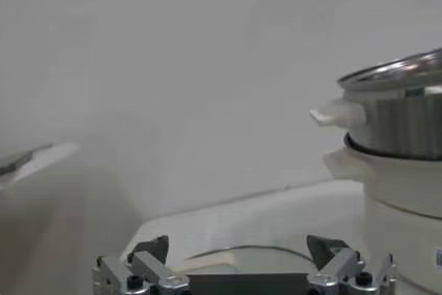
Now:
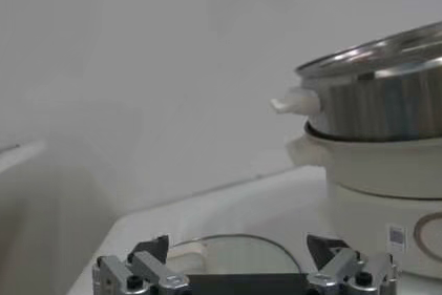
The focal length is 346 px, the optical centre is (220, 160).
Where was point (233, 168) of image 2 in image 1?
[261, 177]
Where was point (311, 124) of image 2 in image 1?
[351, 137]
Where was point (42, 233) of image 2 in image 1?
[69, 232]
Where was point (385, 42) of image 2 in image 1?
[433, 55]
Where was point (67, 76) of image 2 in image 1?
[102, 79]
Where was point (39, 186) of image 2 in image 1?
[68, 185]
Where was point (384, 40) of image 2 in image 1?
[432, 53]
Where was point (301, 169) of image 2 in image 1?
[335, 183]
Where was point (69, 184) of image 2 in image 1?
[98, 185]
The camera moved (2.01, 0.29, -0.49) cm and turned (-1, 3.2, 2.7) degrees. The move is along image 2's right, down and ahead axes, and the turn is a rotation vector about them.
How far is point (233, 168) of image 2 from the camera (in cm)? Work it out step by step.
In image 1: (261, 177)
Lens distortion: small
Without the rotation = (261, 177) rotated by (1, -3.2, -2.7) degrees = (242, 169)
Shift in x = 242 - 233 = 9 px, too small to triangulate
Estimated depth: about 74.1 cm
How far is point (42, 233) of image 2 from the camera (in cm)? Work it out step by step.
In image 1: (69, 232)
Lens distortion: small
Without the rotation = (69, 232) rotated by (1, -3.2, -2.7) degrees = (50, 235)
Shift in x = 50 - 42 = 8 px, too small to triangulate
Estimated depth: about 78.6 cm
